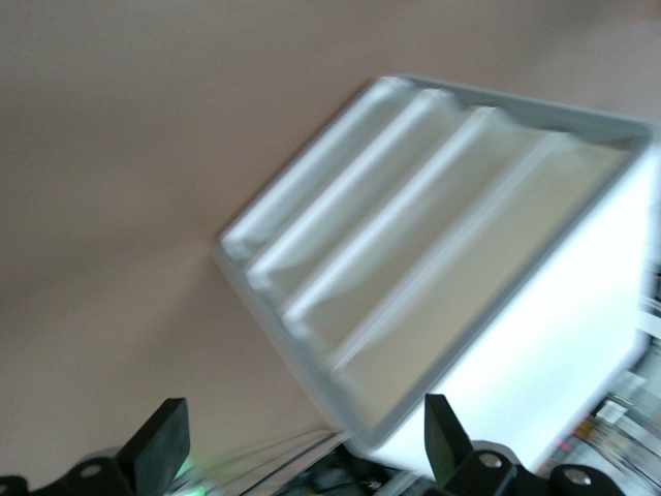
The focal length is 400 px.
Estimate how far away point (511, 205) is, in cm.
29.5
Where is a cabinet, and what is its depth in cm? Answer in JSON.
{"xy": [558, 309], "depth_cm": 29.9}
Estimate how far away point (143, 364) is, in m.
0.458
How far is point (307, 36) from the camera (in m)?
0.388
